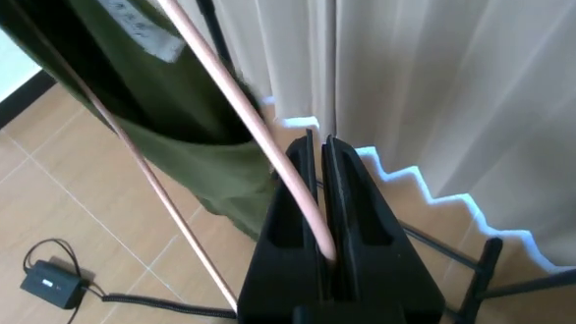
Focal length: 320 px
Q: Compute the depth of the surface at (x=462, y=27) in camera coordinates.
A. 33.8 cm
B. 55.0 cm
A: B.
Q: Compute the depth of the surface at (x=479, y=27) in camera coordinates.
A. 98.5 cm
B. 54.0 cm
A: B.
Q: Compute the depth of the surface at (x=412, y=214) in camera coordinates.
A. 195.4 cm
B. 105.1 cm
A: B.
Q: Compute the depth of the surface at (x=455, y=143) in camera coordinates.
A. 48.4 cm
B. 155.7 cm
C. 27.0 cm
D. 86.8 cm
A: D.
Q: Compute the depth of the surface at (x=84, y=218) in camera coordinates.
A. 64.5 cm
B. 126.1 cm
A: B.
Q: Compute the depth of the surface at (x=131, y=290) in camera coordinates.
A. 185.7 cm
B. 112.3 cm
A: B.
